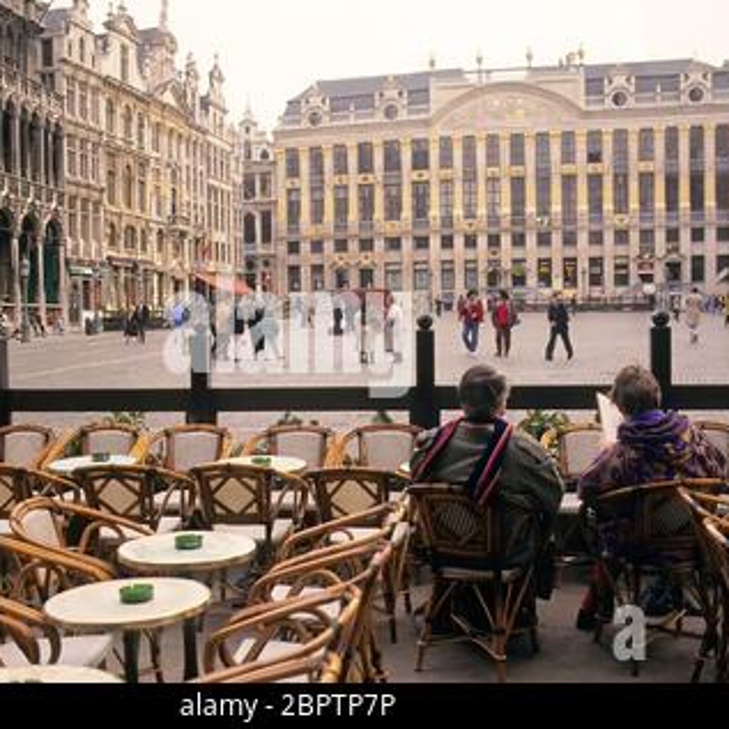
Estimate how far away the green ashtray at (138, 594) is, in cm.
389.6
